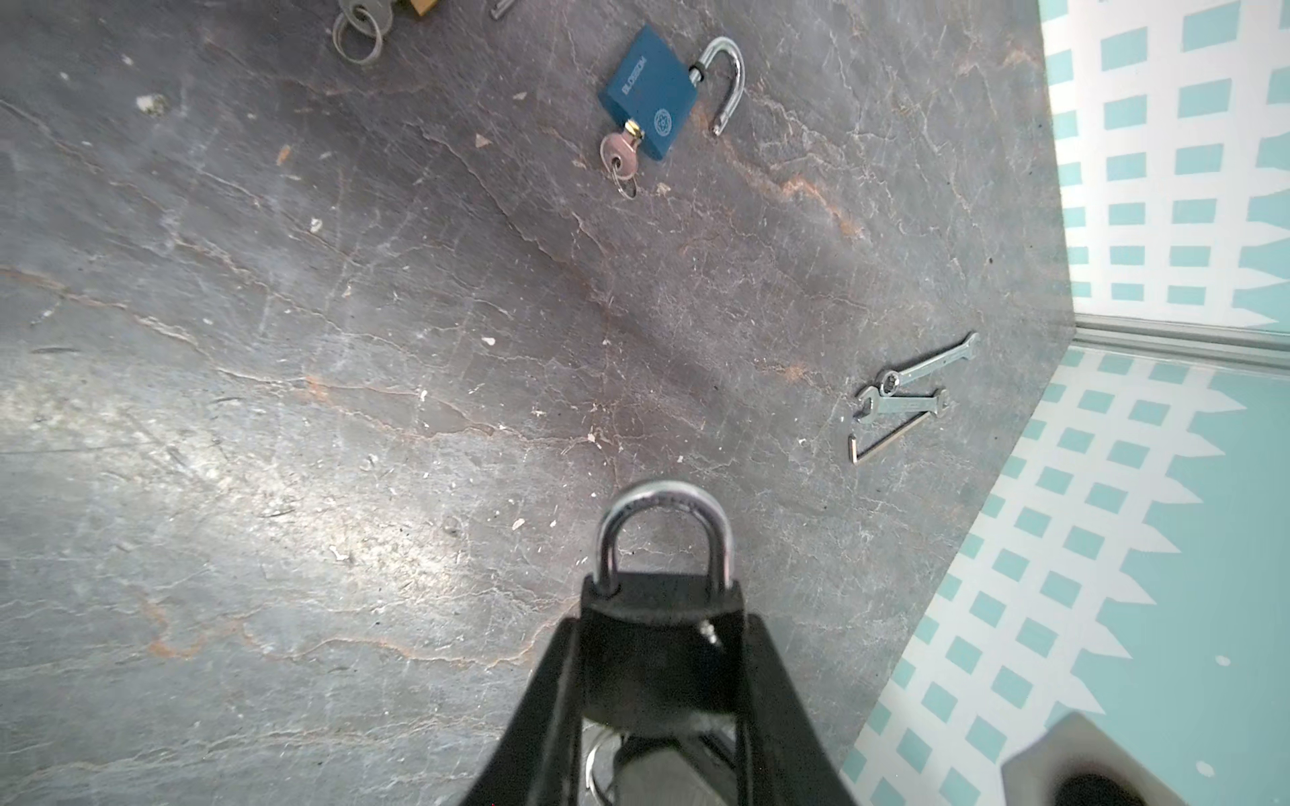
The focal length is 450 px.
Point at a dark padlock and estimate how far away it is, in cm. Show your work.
Position in the image: (660, 622)
Opposite edges: (581, 611), (743, 606)
Size in pixels = √((743 − 581)² + (611 − 606)²) = 162 px
Actual size ≈ 3.1 cm
Distance = focal length × actual size ÷ size in pixels = 450 × 3.1 ÷ 162 = 8.6 cm
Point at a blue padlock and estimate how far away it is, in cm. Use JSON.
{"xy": [652, 91], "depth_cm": 20.2}
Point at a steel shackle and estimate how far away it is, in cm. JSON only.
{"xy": [669, 494], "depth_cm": 8.6}
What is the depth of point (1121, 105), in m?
0.433
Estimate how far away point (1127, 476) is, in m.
0.542
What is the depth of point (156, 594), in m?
0.160
